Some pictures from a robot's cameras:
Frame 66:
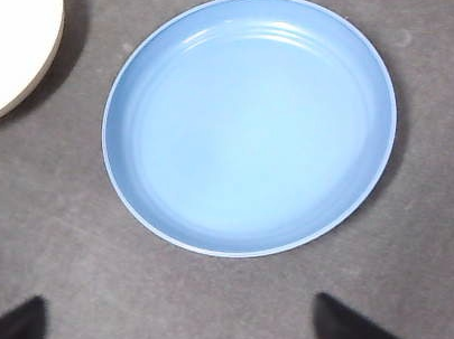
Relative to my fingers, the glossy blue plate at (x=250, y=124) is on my right.
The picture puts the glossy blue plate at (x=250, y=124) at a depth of 37 cm.
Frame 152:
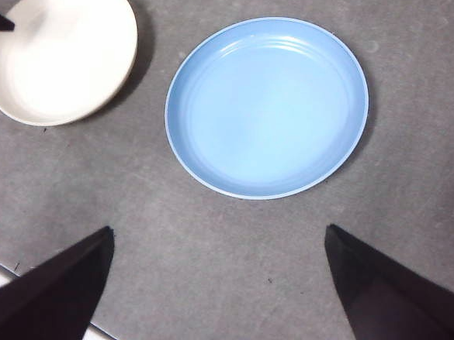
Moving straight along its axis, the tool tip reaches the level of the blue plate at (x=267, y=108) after 26 cm.
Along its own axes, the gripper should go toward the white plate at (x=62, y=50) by 20 cm to the left and 3 cm up.
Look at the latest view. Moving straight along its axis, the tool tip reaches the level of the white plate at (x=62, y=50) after 36 cm.
